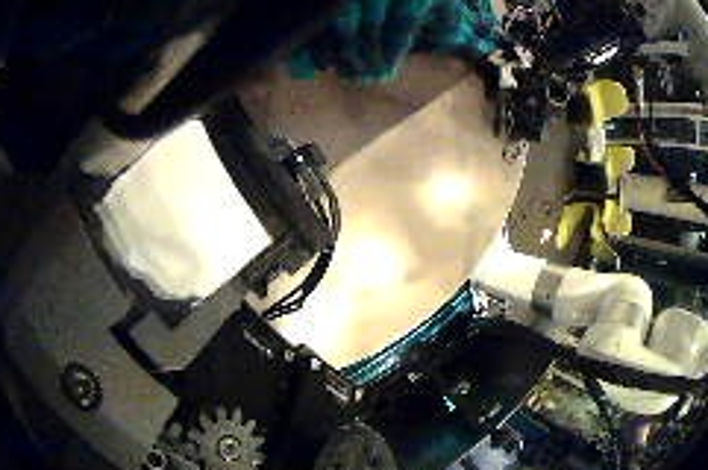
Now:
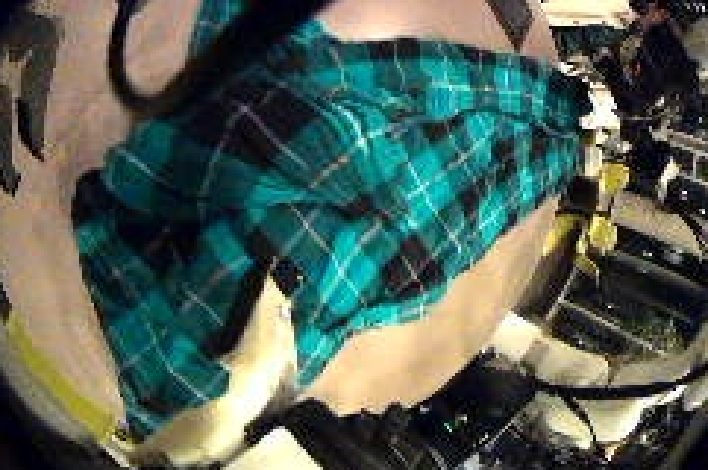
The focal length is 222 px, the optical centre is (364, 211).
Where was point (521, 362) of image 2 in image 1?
[530, 303]
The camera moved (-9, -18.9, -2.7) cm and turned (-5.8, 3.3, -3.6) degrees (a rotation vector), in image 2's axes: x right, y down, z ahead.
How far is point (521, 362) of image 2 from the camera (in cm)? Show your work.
Same point in image 1: (530, 303)
Lens distortion: too large to triangulate
Depth by eye ≈ 35.0 cm
